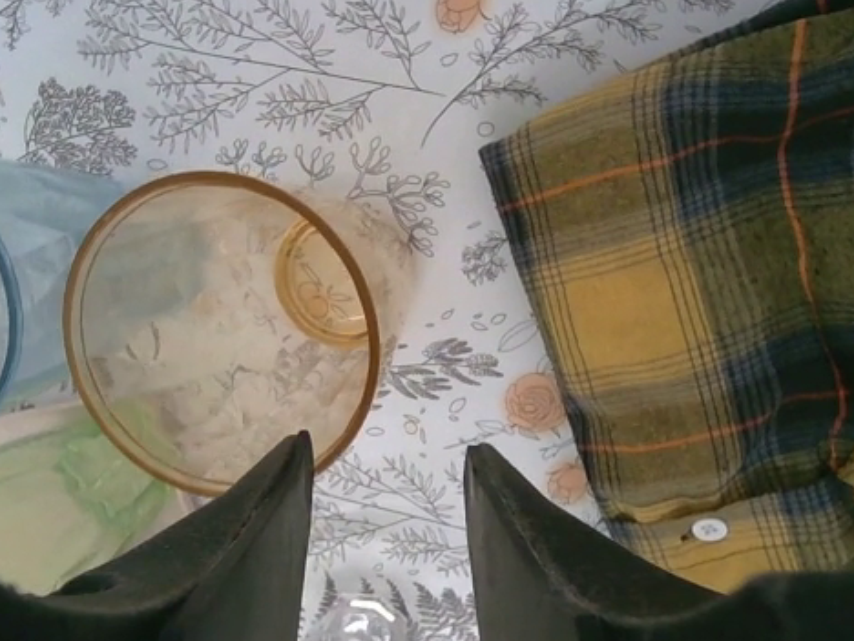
**What lateral correction lines the TCP up with the yellow plaid cloth located at (743, 223), in centimetres? A rough figure will do. Don't use digits.**
twelve centimetres to the right

**What's the approach-axis offset to the yellow plaid cloth located at (743, 223) from the fingertips, in centimetres? A rough figure will do. Don't use digits.**
twelve centimetres

